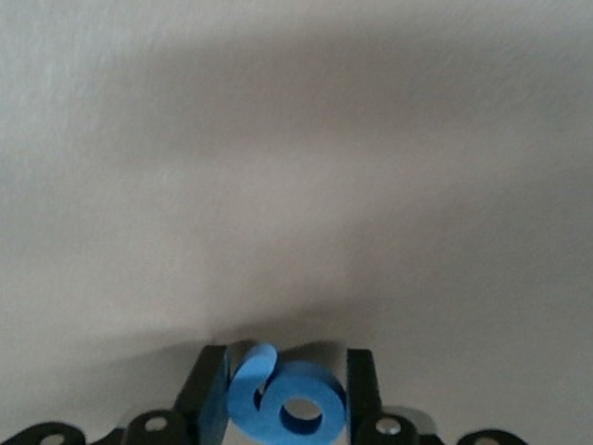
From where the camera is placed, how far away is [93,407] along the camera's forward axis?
168mm

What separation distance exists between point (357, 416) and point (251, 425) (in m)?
0.037

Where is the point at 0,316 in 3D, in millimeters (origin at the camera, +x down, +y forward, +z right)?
(25, 159, -80)

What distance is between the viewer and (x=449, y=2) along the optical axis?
14.1 centimetres

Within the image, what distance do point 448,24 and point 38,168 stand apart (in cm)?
11.3

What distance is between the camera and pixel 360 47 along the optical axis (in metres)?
0.144

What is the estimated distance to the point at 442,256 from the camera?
16.0 centimetres

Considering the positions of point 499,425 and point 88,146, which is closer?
point 88,146

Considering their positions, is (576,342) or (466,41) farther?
(576,342)

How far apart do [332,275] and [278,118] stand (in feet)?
0.151

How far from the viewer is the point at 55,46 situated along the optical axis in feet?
0.463

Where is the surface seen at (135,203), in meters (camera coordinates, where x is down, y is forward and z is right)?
(-0.005, 0.152, -0.042)

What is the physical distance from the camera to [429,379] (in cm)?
17.0

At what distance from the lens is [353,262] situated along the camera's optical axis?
0.522 feet

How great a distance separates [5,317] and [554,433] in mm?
164

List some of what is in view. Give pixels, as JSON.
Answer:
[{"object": "blue letter", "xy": [291, 410]}]

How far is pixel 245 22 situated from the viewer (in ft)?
0.463
